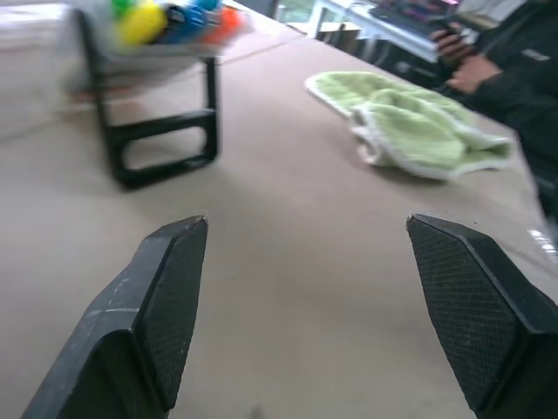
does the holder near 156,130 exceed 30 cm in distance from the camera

No

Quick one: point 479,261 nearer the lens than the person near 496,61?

Yes

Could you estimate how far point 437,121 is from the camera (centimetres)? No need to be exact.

About 39 cm

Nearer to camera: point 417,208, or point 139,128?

Point 139,128

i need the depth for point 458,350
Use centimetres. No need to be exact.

About 8 cm

